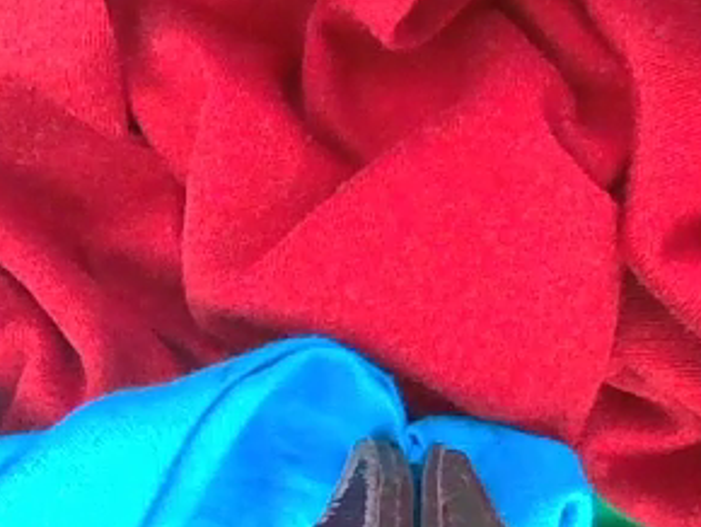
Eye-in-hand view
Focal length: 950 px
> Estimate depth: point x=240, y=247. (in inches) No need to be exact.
6 in.
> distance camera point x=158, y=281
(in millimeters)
Around 173 mm.
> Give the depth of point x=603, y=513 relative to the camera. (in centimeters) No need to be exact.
Approximately 18 cm.
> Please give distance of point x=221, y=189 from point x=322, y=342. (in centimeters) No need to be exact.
About 3 cm.
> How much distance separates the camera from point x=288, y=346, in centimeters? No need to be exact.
Roughly 14 cm.
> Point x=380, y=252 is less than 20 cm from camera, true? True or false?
True
